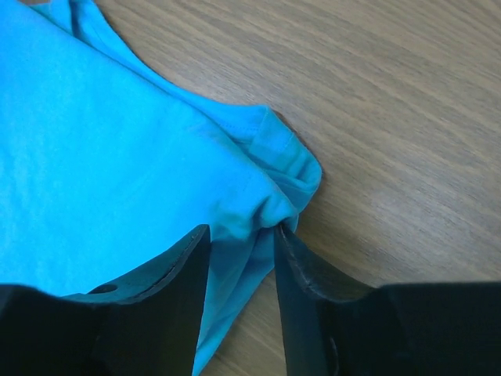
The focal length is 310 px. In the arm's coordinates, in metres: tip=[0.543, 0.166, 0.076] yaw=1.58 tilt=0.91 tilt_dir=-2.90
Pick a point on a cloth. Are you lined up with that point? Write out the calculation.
Cloth: at (119, 160)
Going straight down, the gripper lands at: (245, 228)
Offset right in the image ≈ -0.089 m
Offset up in the image ≈ 0.039 m
Image right, in the arm's axes = (cos(yaw), sin(yaw)) = (cos(1.58), sin(1.58)) = (-0.009, 1.000)
Image up, in the arm's axes = (-sin(yaw), cos(yaw)) = (-1.000, -0.009)
Move = offset right × image right + offset up × image up = -0.089 × (-0.009, 1.000) + 0.039 × (-1.000, -0.009) = (-0.038, -0.089) m
New position = tip + move = (0.543, 0.166) + (-0.038, -0.089) = (0.505, 0.077) m
Length of the move = √((-0.038)² + (-0.089)²) = 0.097 m
Lined up (within 0.02 m)? 0.097 ≥ 0.02, so no
